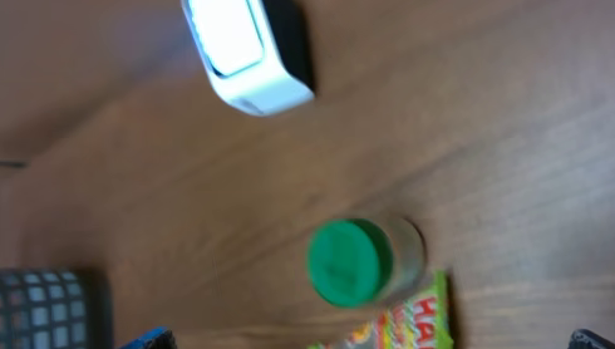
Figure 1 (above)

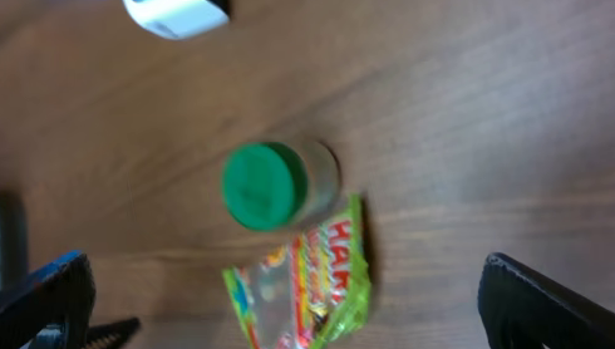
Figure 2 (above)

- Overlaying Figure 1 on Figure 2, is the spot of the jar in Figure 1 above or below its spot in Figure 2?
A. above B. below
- B
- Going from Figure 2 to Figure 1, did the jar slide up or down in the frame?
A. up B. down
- B
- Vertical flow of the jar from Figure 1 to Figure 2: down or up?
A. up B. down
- A
